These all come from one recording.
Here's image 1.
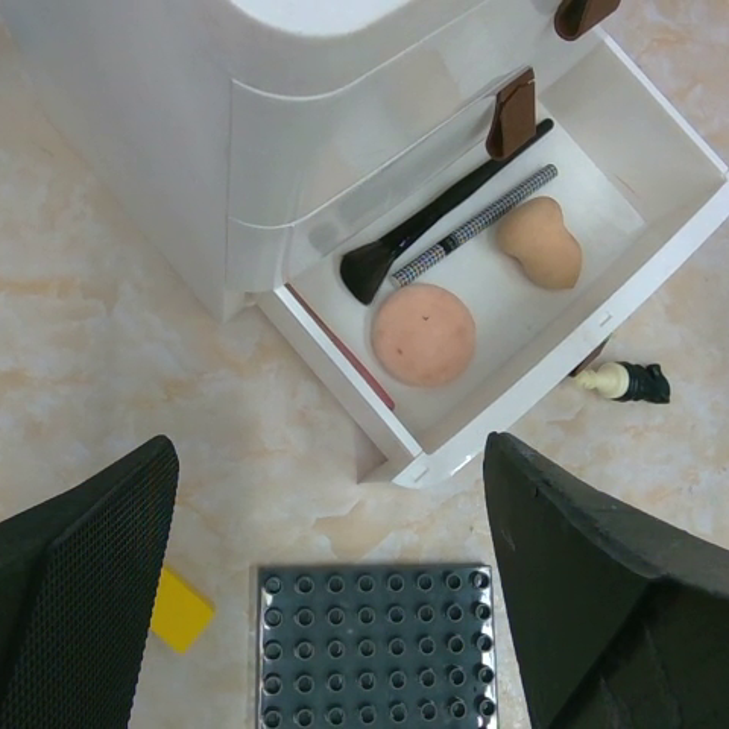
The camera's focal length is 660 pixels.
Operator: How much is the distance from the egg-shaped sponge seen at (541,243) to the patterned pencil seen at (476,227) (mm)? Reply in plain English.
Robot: Around 42 mm.
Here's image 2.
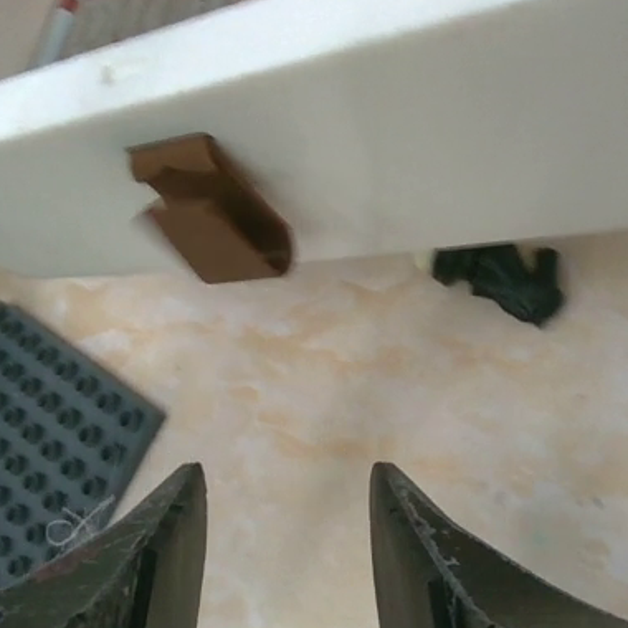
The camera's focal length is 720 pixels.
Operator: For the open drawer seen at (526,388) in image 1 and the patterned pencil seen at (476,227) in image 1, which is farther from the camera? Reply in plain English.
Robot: The more distant is the patterned pencil.
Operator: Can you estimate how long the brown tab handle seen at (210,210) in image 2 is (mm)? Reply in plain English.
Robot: Roughly 37 mm at its longest.
